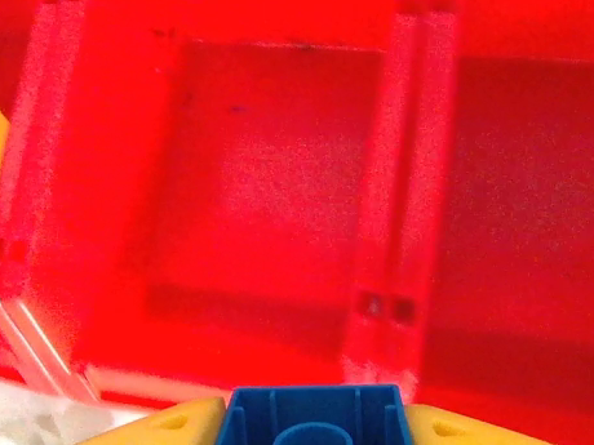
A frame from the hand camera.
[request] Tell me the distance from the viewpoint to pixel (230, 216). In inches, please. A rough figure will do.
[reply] 9 in.
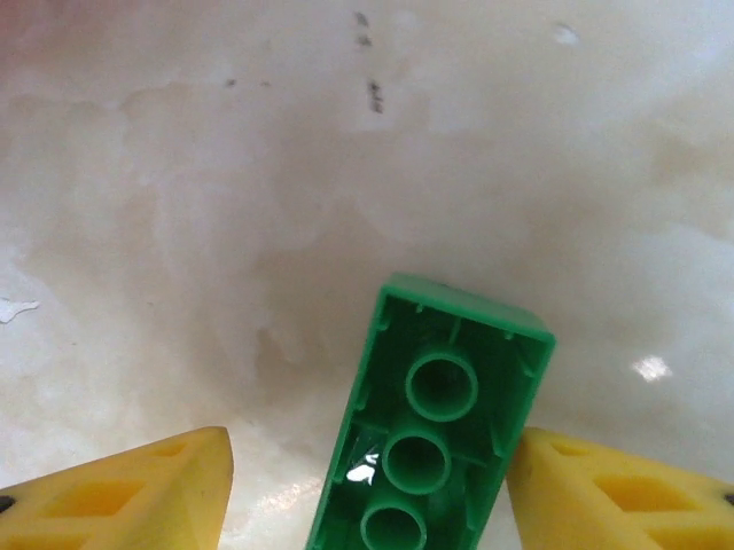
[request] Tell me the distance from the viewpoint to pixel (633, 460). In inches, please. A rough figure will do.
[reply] 3 in.
